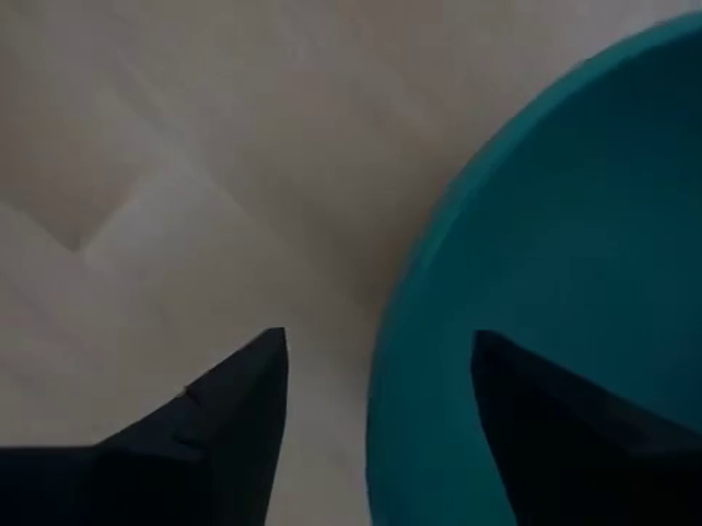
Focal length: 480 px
For this image, determine the depth of point x=110, y=253. Give it in cm. Round it. Return JSON. -> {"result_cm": 14}
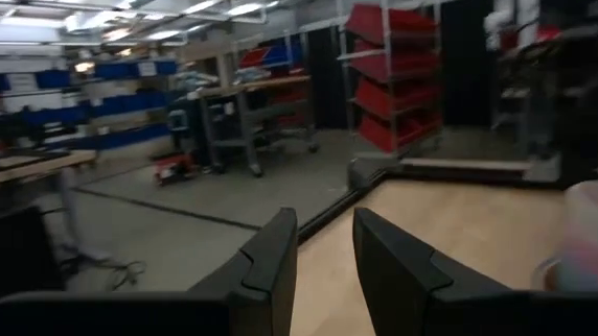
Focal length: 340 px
For this image, determine the depth of point x=163, y=180. Give it in cm. Round it. Return JSON. -> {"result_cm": 408}
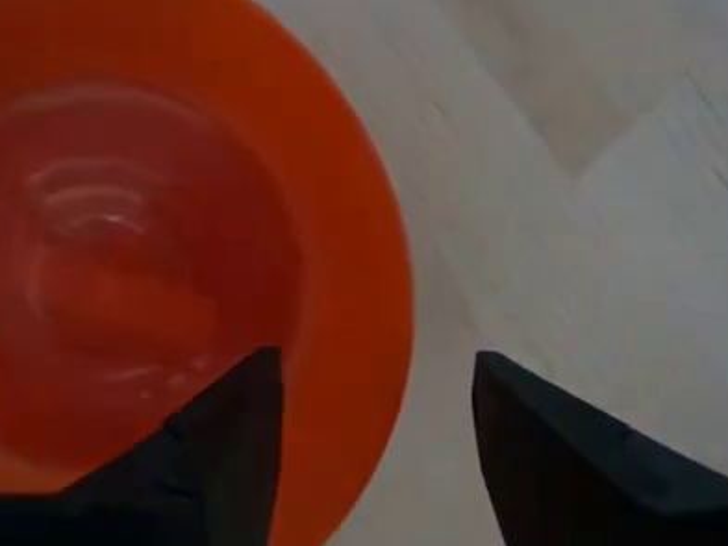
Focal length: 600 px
For this image, determine the depth of point x=62, y=213. Give it in cm. Round it. Return JSON. -> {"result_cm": 13}
